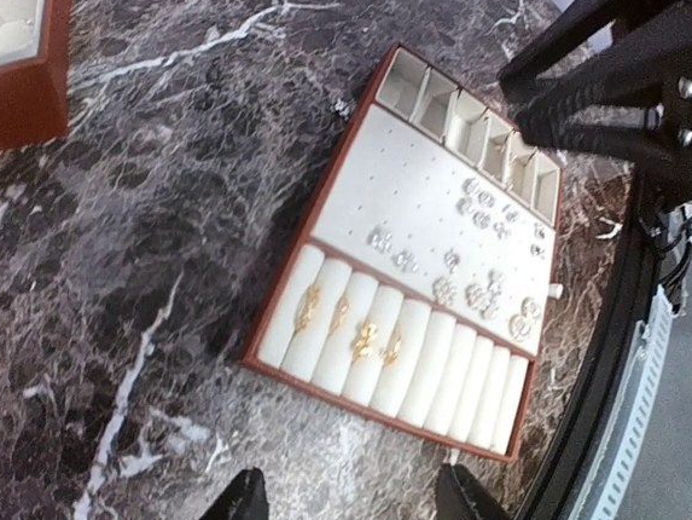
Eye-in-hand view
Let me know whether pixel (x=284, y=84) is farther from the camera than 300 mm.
No.

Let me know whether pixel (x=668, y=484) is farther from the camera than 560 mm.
No.

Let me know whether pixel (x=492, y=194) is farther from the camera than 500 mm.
No.

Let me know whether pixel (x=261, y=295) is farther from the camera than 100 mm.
Yes.

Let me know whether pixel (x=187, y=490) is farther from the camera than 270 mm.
No.

